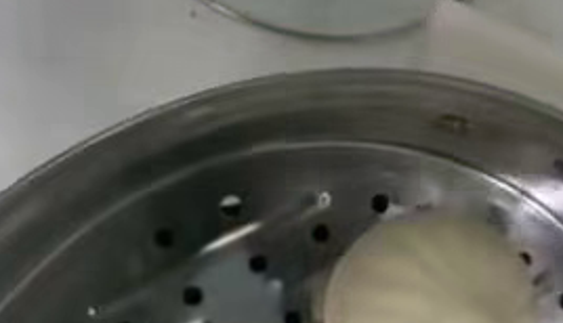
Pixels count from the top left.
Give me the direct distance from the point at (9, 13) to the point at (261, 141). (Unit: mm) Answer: ~221 mm
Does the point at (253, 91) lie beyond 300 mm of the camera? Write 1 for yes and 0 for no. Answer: 0
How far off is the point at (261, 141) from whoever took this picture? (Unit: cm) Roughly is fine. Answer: The depth is 25 cm.
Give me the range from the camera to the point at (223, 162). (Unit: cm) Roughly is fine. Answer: Its depth is about 25 cm.
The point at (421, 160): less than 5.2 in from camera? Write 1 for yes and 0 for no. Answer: 0
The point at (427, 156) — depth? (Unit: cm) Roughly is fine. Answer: Somewhere near 26 cm.
